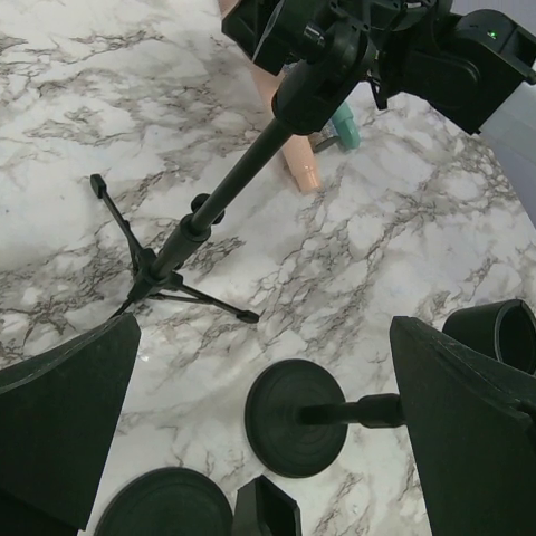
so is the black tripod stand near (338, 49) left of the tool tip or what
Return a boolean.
False
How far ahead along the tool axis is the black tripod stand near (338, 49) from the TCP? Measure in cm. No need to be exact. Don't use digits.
Six centimetres
